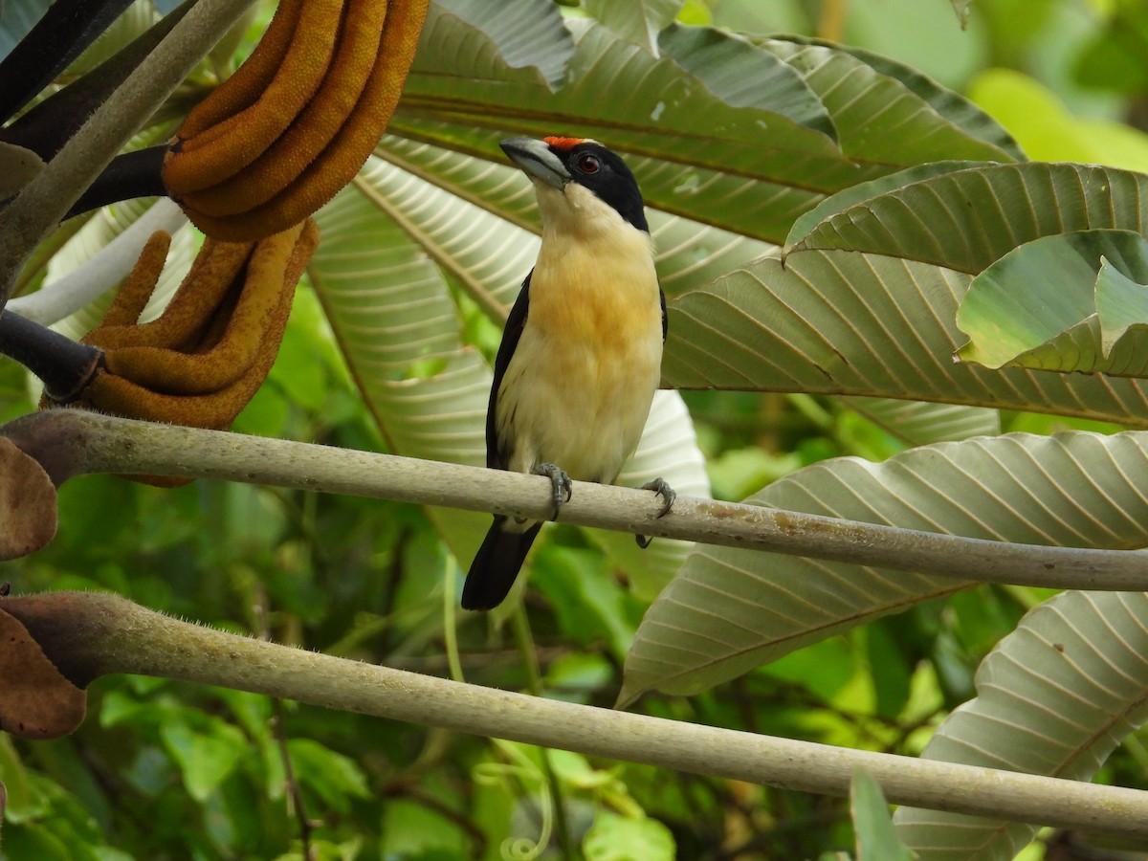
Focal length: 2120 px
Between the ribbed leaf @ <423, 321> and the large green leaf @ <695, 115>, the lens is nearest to the large green leaf.
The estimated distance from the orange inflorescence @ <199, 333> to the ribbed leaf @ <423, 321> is 21 cm.
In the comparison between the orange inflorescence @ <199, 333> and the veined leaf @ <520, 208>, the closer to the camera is the orange inflorescence.
